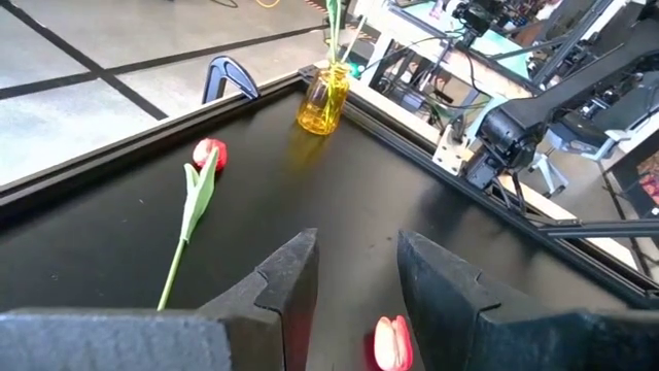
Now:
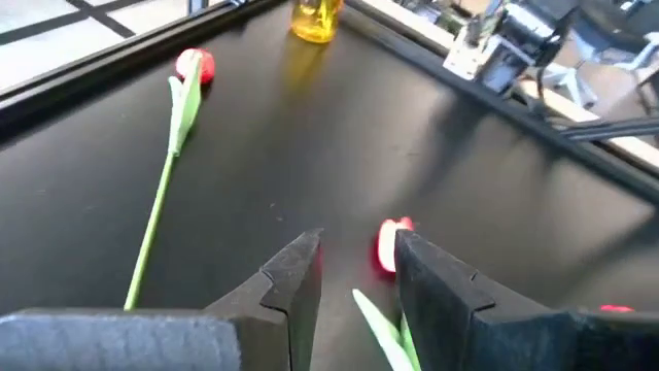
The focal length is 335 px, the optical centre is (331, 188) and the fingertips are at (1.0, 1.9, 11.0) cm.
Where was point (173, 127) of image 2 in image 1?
[186, 215]
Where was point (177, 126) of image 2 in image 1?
[190, 214]
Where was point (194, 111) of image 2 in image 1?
[206, 200]
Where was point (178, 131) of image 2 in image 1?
[190, 219]
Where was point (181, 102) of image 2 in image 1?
[196, 191]
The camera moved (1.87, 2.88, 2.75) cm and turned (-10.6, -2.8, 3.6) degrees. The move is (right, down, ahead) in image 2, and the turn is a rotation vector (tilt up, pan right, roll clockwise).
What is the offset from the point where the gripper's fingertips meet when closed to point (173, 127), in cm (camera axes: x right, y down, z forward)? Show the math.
In image 1: (186, 215)
Lens distortion: small
With the camera's turn undone = (186, 215) rotated by (10.6, 2.8, -3.6) degrees = (205, 161)
Shift in y = 161 - 127 = 34 px
Pixels from centre = 161 - 188 = -27 px
Depth = (focal length · move down - pixels from centre · move ahead) / shift = (335 · 2.88 - (-27) · 2.75) / 34 = (964.8 - (-74.25)) / 34 = 1039.05 / 34 = 30.6 cm
Right of the camera ≈ -14.6 cm
Down from the camera ≈ -5.6 cm
From the fingertips = (right, down, depth) - fingertips = (-14.6, -5.6, 30.6) - (1.0, 1.9, 11.0) = (-15.6, -7.5, 19.6) cm
Is that point where the fingertips would close? no
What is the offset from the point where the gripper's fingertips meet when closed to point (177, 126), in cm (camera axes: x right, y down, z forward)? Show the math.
In image 1: (190, 214)
Lens distortion: small
With the camera's turn undone = (190, 214) rotated by (10.6, 2.8, -3.6) degrees = (209, 160)
Shift in y = 160 - 126 = 34 px
Pixels from centre = 160 - 188 = -28 px
Depth = (focal length · move down - pixels from centre · move ahead) / shift = (335 · 2.88 - (-28) · 2.75) / 34 = (964.8 - (-77)) / 34 = 1041.8 / 34 = 30.6 cm
Right of the camera = (x - centre x) · depth / focal length = (177 - 331) · 30.6 / 335 = -14.1 cm
Down from the camera = (y - centre y) · depth / focal length = (126 - 188) · 30.6 / 335 = -5.7 cm
From the fingertips = (right, down, depth) - fingertips = (-14.1, -5.7, 30.6) - (1.0, 1.9, 11.0) = (-15.1, -7.6, 19.6) cm
Is that point where the fingertips would close? no
